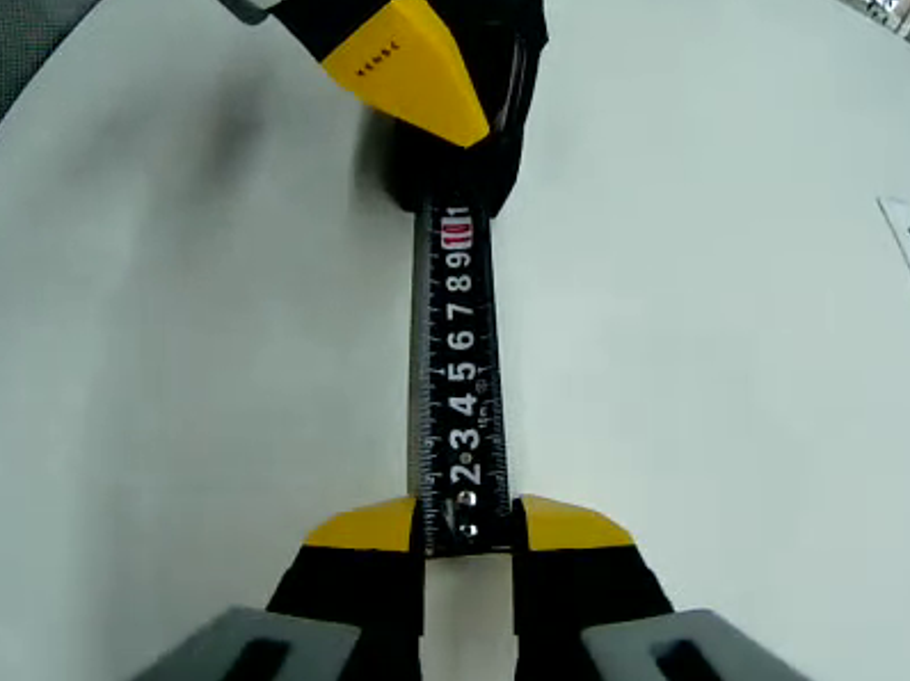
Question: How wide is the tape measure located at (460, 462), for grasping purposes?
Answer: approx. 2.3 centimeters

